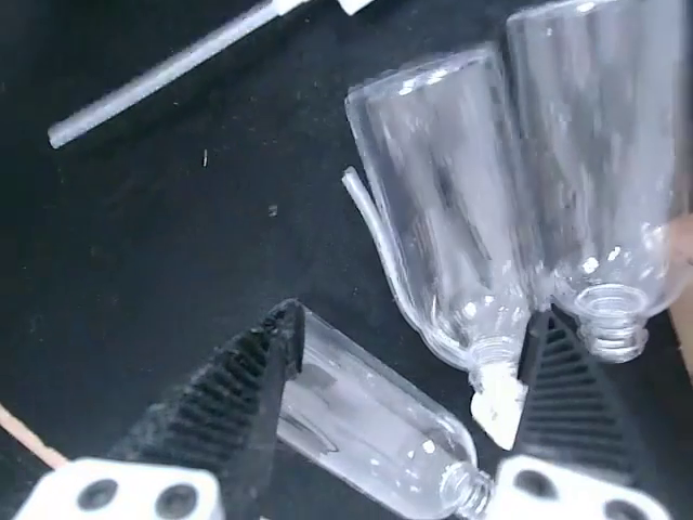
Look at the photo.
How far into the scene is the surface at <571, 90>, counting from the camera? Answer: 12.3 centimetres
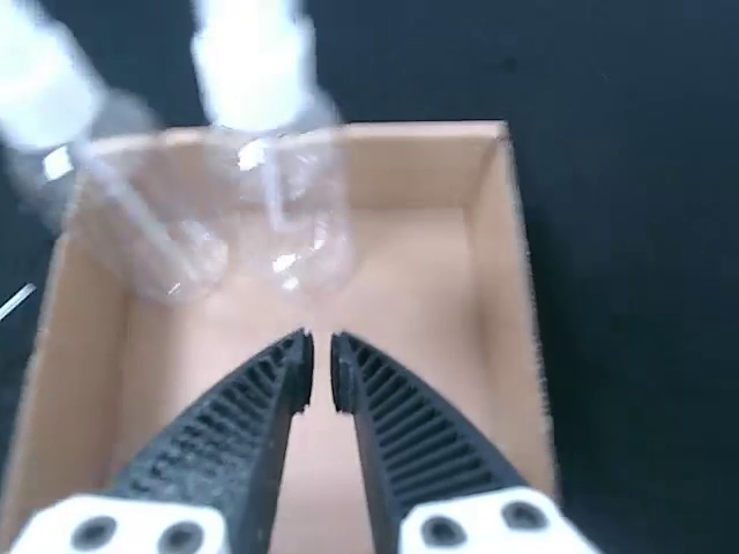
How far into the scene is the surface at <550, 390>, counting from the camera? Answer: 20.7 centimetres
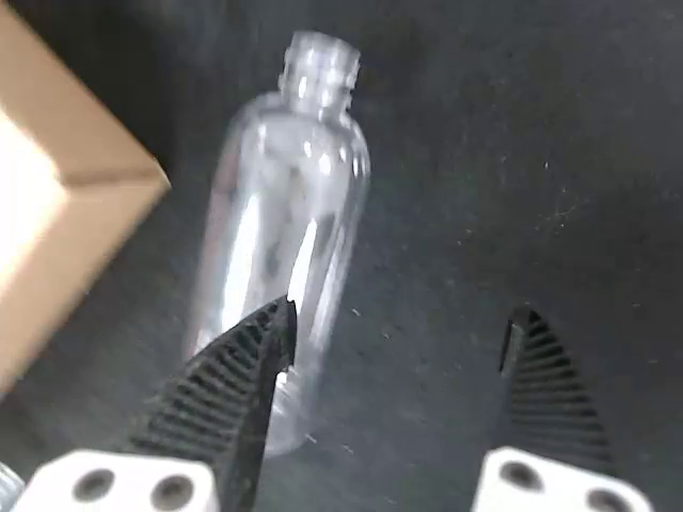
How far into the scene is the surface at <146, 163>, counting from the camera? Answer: 15.7 centimetres
